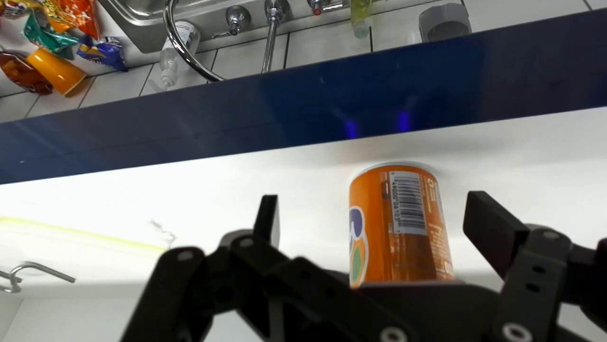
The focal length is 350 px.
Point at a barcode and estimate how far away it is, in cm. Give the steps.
Position in the image: (408, 213)
Edges: (391, 205), (422, 201)
Apparent span = √((422 - 391)² + (205 - 201)²) = 31 px
True span ≈ 1.8 cm
Depth = focal length · true span / apparent span = 350 · 1.8 / 31 = 20.3 cm
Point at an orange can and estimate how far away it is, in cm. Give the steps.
Position in the image: (399, 246)
Edges: (349, 227), (444, 219)
Apparent span = √((444 - 349)² + (227 - 219)²) = 95 px
True span ≈ 5.4 cm
Depth = focal length · true span / apparent span = 350 · 5.4 / 95 = 19.9 cm
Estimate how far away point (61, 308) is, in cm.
56.2
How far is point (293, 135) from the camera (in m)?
0.21
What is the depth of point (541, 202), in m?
0.24
